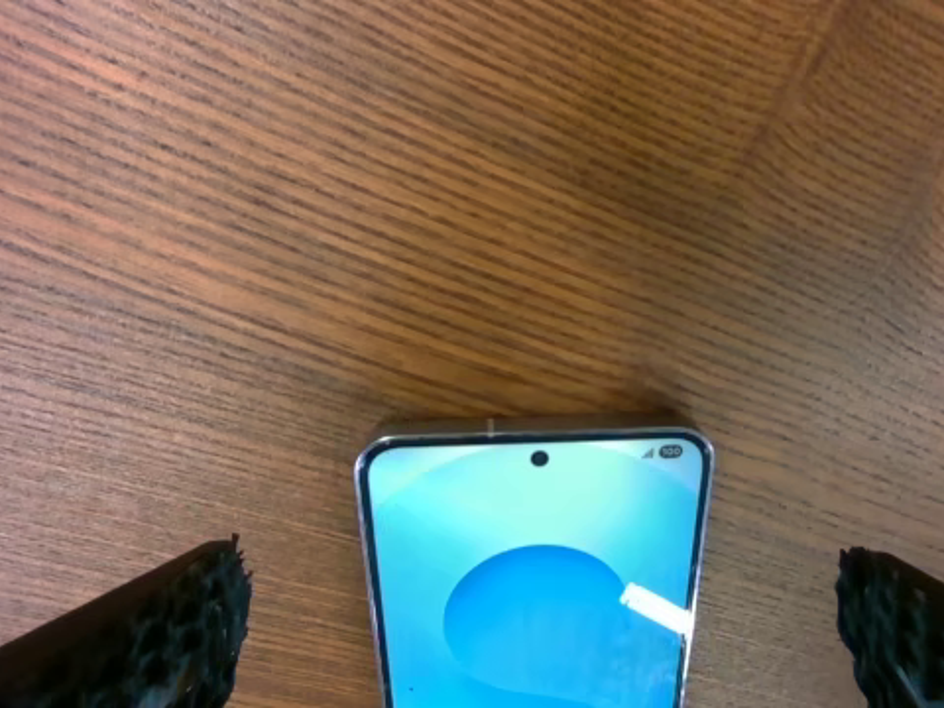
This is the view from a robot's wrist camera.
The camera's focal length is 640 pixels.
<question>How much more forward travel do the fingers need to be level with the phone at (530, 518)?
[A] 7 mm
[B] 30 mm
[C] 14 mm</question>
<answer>[B]</answer>
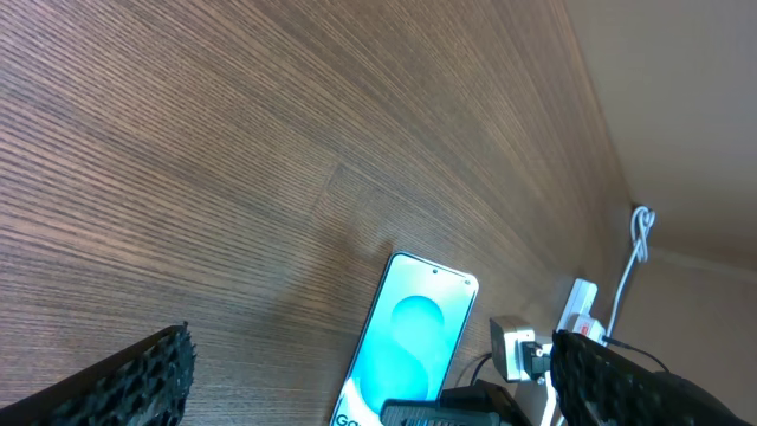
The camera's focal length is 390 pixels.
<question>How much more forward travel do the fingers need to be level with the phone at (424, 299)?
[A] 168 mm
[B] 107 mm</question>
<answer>[A]</answer>
